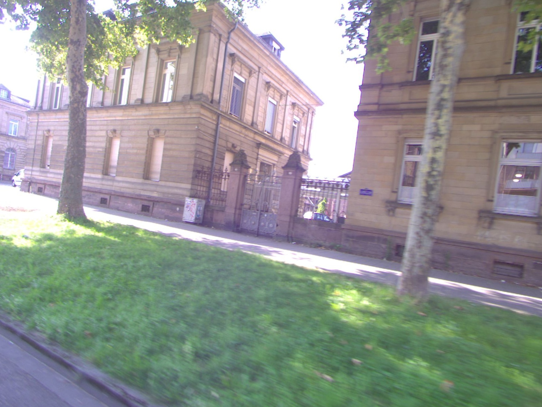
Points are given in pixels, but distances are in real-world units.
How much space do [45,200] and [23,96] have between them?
4159cm

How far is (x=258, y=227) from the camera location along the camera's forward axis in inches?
540

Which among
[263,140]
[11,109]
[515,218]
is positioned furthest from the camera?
[11,109]

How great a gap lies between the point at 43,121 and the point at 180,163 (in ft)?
43.1

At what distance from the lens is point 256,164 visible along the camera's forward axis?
19911 millimetres

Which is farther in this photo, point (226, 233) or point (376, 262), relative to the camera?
point (226, 233)

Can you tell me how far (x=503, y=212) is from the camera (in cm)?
976

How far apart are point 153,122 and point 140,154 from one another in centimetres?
173

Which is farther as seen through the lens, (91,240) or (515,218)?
(515,218)

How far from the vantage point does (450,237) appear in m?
10.2

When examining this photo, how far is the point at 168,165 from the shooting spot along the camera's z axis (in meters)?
16.1

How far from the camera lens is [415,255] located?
5.57 m

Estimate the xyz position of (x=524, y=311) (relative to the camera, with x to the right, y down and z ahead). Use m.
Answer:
(4.36, 1.79, 5.83)

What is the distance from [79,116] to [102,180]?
8.97 meters

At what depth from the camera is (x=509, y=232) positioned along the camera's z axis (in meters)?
9.48

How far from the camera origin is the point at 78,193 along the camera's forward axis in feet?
34.1

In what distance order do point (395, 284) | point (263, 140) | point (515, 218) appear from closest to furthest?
point (395, 284) < point (515, 218) < point (263, 140)

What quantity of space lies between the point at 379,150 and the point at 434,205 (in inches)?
244

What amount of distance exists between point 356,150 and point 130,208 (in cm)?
1176

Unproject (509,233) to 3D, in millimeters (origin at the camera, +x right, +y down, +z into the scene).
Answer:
(6647, 807, 9476)

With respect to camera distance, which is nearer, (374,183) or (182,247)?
(182,247)

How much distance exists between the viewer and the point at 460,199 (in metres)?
10.1

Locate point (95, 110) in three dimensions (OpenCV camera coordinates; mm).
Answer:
(-10147, -5198, 19210)
